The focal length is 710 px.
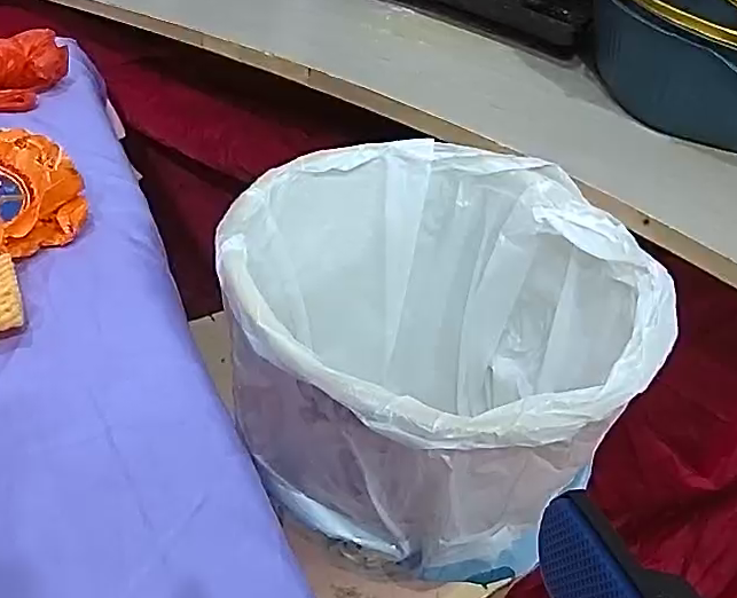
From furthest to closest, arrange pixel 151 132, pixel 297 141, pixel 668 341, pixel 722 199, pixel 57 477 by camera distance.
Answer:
pixel 151 132, pixel 297 141, pixel 722 199, pixel 668 341, pixel 57 477

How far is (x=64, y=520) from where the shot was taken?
266 mm

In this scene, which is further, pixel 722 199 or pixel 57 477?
pixel 722 199

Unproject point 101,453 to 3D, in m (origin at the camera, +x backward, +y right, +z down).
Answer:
(-0.295, -0.117, 0.069)

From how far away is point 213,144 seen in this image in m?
0.705

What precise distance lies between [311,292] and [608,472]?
0.403 metres

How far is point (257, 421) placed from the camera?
1.259ft

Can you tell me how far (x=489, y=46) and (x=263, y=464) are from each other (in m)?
0.455

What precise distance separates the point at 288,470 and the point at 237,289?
0.358 ft

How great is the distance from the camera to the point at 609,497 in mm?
723

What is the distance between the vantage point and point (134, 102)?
74.3 cm

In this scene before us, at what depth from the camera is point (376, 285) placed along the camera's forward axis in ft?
1.772

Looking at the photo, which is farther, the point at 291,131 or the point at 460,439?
the point at 291,131

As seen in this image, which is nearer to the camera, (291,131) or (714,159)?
(714,159)

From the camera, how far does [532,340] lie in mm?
505

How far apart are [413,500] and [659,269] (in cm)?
19.9

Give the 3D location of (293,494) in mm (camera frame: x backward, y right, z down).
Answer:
(-392, -41, 111)

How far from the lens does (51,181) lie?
15.67 inches

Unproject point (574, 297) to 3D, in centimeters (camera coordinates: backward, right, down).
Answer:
(-45.4, 13.6, -0.1)

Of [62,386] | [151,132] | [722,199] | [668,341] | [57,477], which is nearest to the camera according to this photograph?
[57,477]

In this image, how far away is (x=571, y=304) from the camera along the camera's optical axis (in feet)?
1.508

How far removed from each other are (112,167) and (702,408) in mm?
551

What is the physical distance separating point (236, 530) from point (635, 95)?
0.483 m
